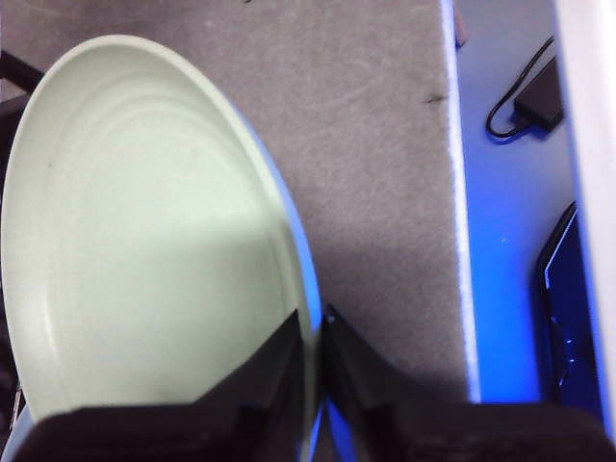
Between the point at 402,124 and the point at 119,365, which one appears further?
the point at 402,124

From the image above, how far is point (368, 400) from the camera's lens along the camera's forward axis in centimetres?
7.9

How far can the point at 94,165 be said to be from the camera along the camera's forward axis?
0.193 m

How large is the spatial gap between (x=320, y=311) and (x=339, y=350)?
2.2cm

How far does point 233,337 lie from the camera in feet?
0.521

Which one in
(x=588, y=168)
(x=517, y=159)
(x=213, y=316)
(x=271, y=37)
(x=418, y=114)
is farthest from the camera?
(x=517, y=159)

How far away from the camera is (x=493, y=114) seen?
0.957 metres

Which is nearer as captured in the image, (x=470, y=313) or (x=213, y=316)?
(x=213, y=316)

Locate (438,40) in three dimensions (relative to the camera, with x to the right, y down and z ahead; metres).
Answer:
(0.067, -0.104, 0.238)

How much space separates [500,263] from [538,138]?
271mm

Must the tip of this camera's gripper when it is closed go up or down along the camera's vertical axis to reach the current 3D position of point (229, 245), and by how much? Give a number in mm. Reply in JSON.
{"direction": "up", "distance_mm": 22}

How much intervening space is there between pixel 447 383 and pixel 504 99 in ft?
2.968

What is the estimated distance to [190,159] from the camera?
162 millimetres

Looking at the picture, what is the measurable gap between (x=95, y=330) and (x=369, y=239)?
0.139m

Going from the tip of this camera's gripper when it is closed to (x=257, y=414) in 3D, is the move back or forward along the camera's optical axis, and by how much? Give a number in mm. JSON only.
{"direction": "back", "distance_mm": 67}

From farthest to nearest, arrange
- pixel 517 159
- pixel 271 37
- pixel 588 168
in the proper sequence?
pixel 517 159, pixel 271 37, pixel 588 168

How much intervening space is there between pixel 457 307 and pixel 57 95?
0.194m

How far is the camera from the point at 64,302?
8.45 inches

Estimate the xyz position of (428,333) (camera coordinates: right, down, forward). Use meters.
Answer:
(0.053, 0.048, 0.206)

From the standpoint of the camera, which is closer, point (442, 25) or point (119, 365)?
point (119, 365)

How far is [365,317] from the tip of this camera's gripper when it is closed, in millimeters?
93

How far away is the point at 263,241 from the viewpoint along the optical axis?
0.479 ft

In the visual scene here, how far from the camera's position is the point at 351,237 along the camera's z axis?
233 mm

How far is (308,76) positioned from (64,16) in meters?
0.278

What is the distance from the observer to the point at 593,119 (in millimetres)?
196

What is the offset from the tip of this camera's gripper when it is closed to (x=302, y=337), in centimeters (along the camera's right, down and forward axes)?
(-0.3, 0.0, -2.3)

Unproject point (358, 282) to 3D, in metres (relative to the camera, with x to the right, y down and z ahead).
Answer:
(0.022, 0.026, 0.226)
